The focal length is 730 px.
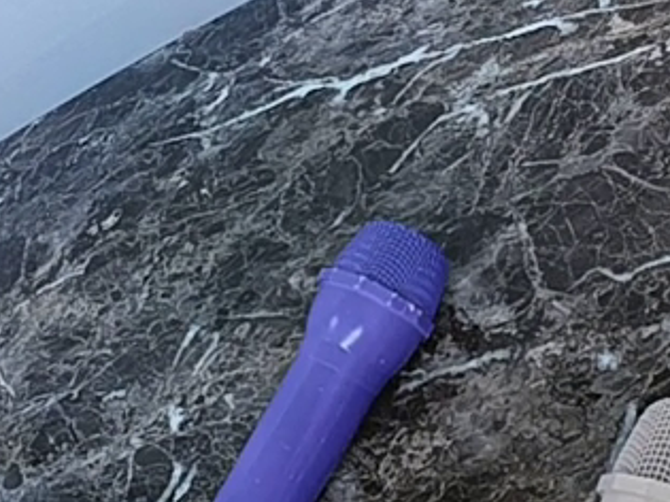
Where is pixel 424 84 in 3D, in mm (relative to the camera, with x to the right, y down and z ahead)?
(49, -90, 385)

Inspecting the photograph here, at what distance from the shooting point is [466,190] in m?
0.332

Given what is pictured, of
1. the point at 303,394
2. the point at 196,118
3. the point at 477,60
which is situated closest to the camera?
the point at 303,394

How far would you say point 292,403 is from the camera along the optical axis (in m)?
0.268

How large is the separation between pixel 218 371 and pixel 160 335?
4.9cm

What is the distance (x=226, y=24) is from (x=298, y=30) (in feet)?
0.256

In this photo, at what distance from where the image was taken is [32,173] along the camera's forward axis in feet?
1.761

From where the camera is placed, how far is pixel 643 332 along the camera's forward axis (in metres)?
0.257

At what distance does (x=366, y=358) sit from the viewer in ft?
0.880

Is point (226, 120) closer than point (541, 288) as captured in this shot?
No

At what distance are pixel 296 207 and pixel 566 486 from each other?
0.201m

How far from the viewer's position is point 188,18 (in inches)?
22.22

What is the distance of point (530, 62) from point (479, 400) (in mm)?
181

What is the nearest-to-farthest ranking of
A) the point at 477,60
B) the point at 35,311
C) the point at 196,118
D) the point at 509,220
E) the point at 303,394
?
the point at 303,394, the point at 509,220, the point at 477,60, the point at 35,311, the point at 196,118

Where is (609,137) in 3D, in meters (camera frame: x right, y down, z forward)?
(0.124, -0.050, 0.310)

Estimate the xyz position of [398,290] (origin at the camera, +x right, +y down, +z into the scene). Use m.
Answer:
(0.024, 0.015, 0.269)

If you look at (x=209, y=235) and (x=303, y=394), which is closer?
(x=303, y=394)

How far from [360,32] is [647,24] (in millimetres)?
177

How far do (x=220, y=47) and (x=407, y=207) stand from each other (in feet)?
0.768

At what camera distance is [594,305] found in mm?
272

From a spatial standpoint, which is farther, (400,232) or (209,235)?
(209,235)

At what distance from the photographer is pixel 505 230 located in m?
0.311

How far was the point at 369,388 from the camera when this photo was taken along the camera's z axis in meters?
0.270
